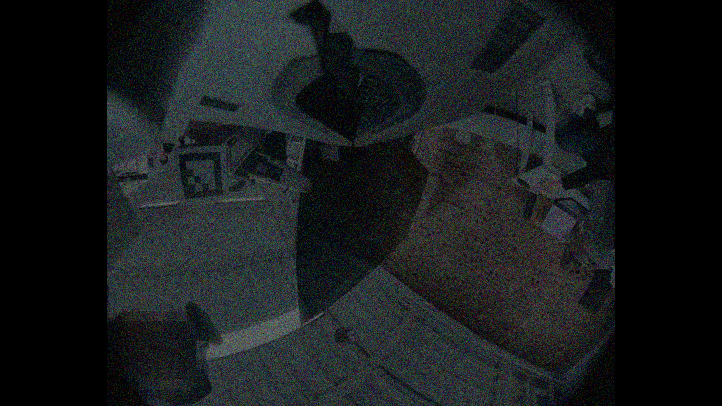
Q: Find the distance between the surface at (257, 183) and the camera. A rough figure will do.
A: 4.0 meters
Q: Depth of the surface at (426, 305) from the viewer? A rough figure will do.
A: 1.3 meters
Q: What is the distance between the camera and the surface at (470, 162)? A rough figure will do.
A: 1.1 meters
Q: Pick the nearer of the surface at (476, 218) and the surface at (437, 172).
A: the surface at (476, 218)
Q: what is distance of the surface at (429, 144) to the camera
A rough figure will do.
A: 1.4 meters
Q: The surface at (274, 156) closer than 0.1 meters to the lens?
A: no
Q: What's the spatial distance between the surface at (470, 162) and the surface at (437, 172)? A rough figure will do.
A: 0.4 meters
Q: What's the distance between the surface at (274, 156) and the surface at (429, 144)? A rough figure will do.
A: 1.6 meters
